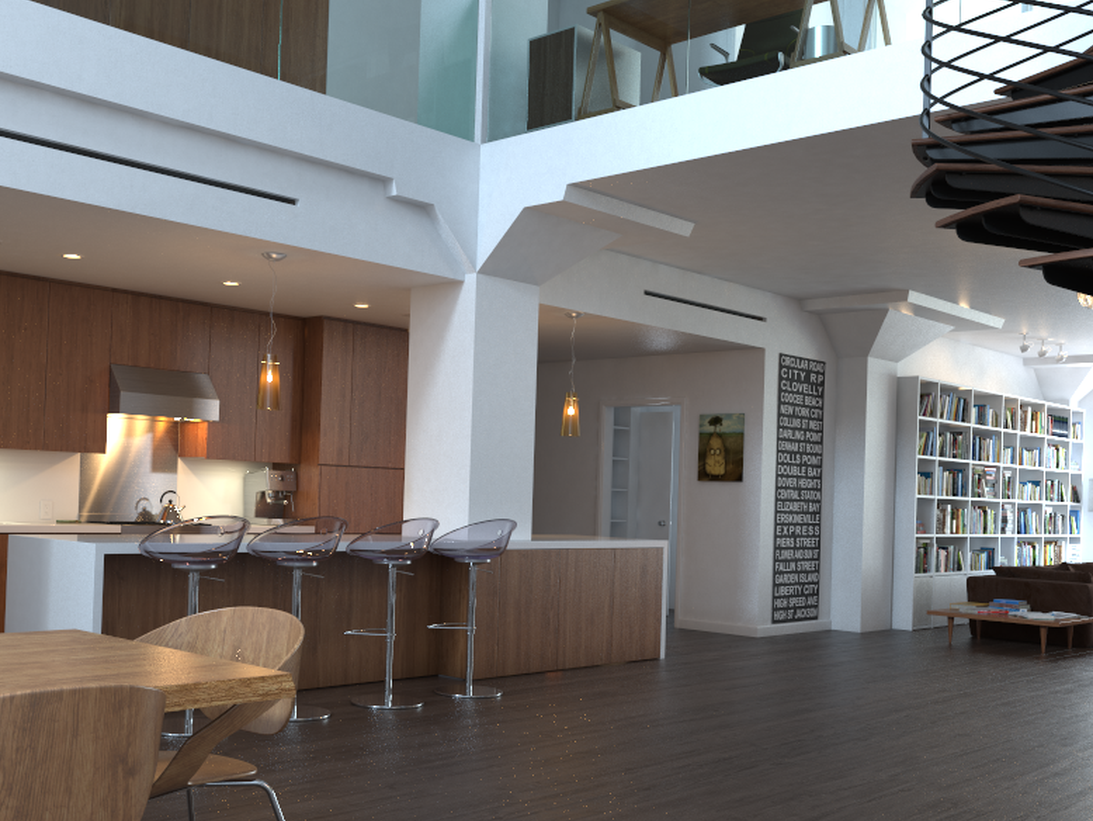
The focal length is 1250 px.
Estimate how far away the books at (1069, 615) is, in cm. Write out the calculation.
Edge pixels: (1047, 615), (1084, 615)
Physical size ≈ 31.6 cm
Apparent size = 1084 - 1047 = 37 px
Distance = focal length × physical size / apparent size = 1250 × 31.6 / 37 = 1067.6 cm
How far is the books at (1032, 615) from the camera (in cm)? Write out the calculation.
Edge pixels: (1007, 615), (1056, 618)
Physical size ≈ 41.2 cm
Apparent size = √((1056 - 1007)² + (618 - 615)²) = 49 px
Distance = focal length × physical size / apparent size = 1250 × 41.2 / 49 = 1051.0 cm
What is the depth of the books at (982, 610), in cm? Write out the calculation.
Edge pixels: (958, 610), (1008, 611)
Physical size ≈ 42.9 cm
Apparent size = √((1008 - 958)² + (611 - 610)²) = 50 px
Distance = focal length × physical size / apparent size = 1250 × 42.9 / 50 = 1072.5 cm
